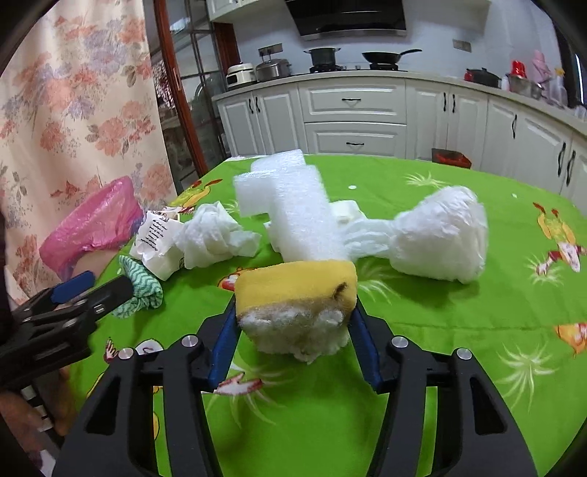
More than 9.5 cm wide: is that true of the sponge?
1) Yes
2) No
2
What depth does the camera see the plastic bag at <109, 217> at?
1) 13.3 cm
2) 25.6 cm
2
